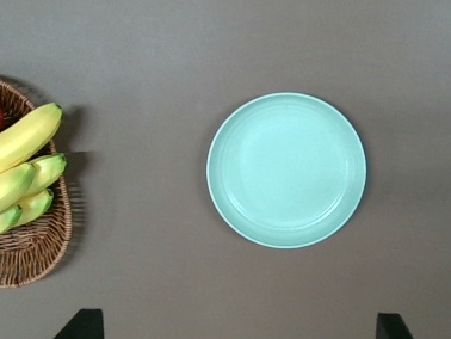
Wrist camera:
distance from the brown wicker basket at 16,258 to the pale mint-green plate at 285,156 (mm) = 385
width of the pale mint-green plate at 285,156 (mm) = 199
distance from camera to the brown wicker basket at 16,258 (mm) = 614
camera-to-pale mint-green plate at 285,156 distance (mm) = 596
